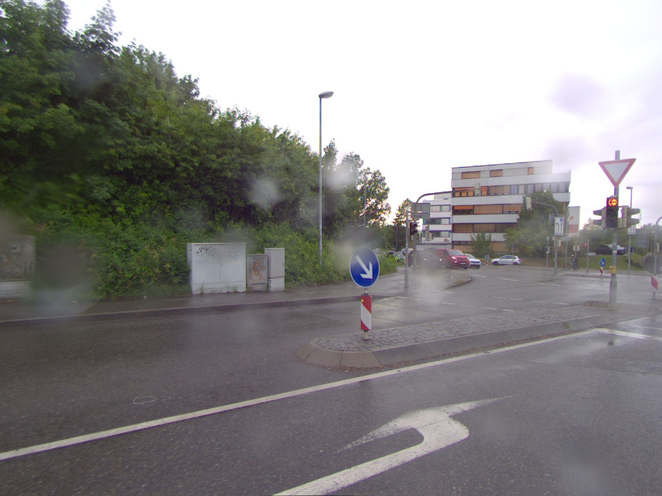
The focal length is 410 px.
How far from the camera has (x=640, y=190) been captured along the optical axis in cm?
1115

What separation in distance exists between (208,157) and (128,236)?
4.85 m

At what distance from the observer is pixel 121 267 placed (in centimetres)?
1130

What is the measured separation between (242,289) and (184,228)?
145 inches

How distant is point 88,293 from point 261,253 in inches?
208

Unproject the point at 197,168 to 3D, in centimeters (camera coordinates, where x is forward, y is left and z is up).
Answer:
(1535, 508, 291)

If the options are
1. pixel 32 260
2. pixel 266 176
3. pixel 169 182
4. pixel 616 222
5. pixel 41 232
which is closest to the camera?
pixel 32 260

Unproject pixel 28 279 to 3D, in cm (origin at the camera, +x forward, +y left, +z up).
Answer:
(1012, 774, -77)

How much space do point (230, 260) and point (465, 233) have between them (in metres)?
68.8

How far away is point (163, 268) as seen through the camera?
1206 cm

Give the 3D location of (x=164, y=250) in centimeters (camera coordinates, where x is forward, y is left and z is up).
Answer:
(1227, 511, -6)

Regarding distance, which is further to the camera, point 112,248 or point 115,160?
point 115,160

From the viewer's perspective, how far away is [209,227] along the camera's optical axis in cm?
1619

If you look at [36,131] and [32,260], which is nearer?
[32,260]

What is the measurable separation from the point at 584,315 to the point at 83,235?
1290cm

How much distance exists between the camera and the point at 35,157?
1226 centimetres

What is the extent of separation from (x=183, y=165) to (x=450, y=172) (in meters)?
68.6

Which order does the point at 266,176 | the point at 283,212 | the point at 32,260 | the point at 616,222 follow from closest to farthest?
the point at 32,260
the point at 266,176
the point at 283,212
the point at 616,222

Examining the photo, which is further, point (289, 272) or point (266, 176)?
point (266, 176)

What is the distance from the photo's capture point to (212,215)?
53.2 feet

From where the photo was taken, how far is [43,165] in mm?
12413

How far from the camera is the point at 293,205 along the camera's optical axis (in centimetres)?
2164

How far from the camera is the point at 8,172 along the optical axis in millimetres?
11743
